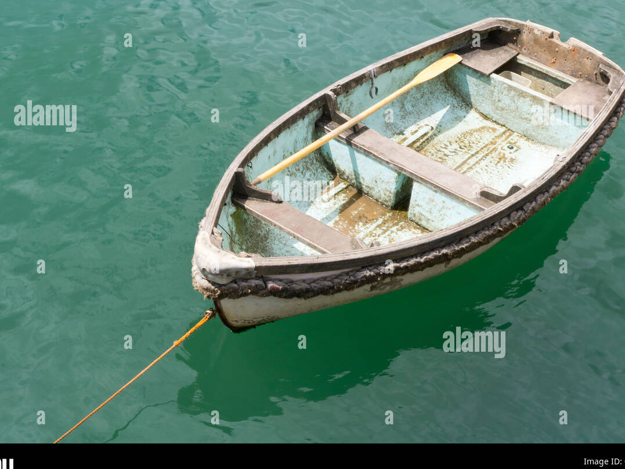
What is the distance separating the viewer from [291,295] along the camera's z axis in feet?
25.9

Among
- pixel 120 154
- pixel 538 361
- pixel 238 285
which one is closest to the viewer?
pixel 238 285

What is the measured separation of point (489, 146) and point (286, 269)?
17.8 ft

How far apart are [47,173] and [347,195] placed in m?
4.92

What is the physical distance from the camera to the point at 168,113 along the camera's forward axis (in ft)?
39.6

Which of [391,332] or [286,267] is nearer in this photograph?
[286,267]

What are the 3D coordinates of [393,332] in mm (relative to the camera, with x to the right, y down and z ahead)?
(1111, 1337, 9254)

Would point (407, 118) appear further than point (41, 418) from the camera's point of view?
Yes

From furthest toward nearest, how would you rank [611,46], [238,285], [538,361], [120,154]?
1. [611,46]
2. [120,154]
3. [538,361]
4. [238,285]

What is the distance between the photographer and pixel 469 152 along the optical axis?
11330 millimetres

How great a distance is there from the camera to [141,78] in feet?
41.7

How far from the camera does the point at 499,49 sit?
12441 millimetres

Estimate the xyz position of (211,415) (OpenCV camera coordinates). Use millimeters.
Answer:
(-1228, 2197, 8218)

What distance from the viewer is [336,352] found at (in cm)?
896

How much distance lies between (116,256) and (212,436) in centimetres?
320

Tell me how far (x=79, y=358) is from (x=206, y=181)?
3.57 metres

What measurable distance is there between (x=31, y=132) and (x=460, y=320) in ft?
25.8

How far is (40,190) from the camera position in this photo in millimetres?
10667

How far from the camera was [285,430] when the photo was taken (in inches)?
320

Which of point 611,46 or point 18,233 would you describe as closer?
point 18,233

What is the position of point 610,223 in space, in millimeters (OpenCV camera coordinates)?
(4784, -174, 10881)

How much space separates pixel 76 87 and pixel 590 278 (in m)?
9.47
